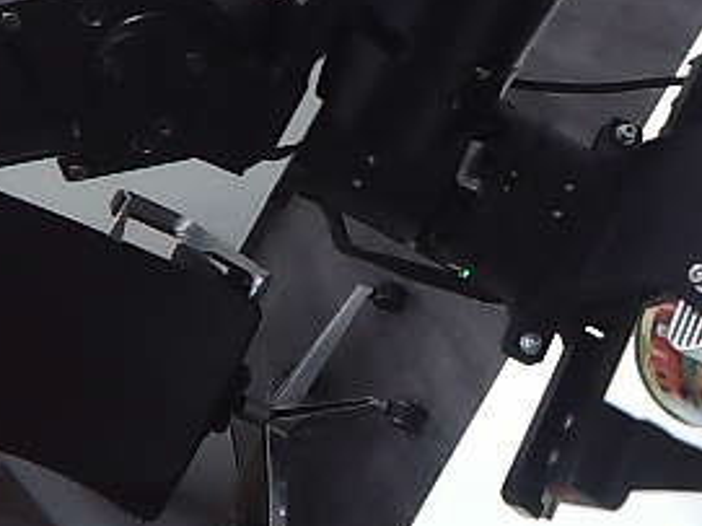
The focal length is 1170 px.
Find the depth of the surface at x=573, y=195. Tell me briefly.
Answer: Close to 0.356 meters.
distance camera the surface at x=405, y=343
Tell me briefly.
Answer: Approximately 2.377 meters.
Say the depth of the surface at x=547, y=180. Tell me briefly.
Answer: Maybe 0.355 meters.
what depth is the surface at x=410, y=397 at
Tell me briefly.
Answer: Close to 2.243 meters.
